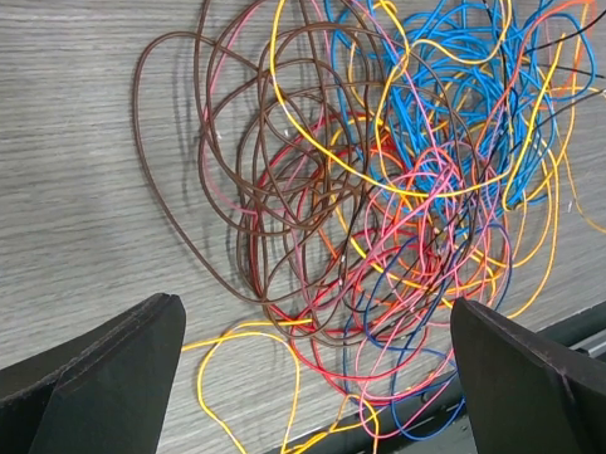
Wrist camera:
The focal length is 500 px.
What distance separates pixel (186,336) from the camera, in millimeters? Write numbers in words. two hundred thirty-eight millimetres
Determine whether pixel (97,213) is located at a distance greater than 300 millimetres from the camera. Write 1 for yes and 0 for no. 0
Please tell me the depth of pixel (541,66) as seen from the camera. In millimeters, please. Write numbers in words. three hundred thirty millimetres
Could you check which is nearer to the camera, pixel (107,452) or pixel (477,0)? pixel (107,452)
I'd like to know the distance between pixel (186,336) and pixel (541,190). In millimeters, please. Write numbers in words. two hundred sixty-nine millimetres
